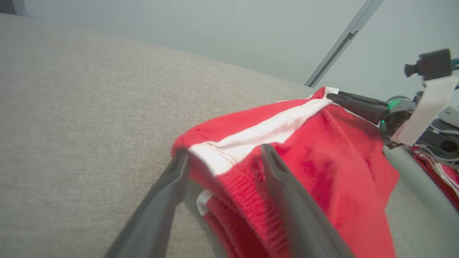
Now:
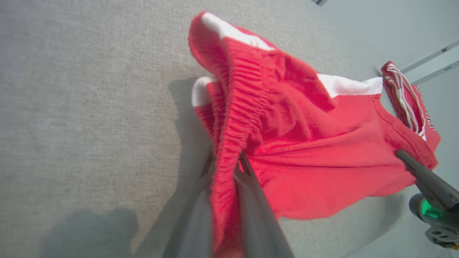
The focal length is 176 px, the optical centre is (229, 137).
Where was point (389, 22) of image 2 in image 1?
[384, 84]
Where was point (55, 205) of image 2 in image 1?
out of view
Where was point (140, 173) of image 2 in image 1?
out of view
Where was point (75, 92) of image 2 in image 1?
out of view
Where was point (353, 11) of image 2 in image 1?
[347, 82]
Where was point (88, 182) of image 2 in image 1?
out of view
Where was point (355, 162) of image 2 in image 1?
out of view
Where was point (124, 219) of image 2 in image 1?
out of view
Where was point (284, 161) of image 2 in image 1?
out of view
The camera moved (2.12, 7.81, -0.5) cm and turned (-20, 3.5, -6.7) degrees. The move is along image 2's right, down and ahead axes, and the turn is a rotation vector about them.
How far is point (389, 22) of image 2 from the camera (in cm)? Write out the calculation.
In image 1: (384, 84)
Lens distortion: too large to triangulate
Depth ~ 78.3 cm
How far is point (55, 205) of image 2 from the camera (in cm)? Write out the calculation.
In image 1: out of view, so can't triangulate
Depth ~ 8.2 cm
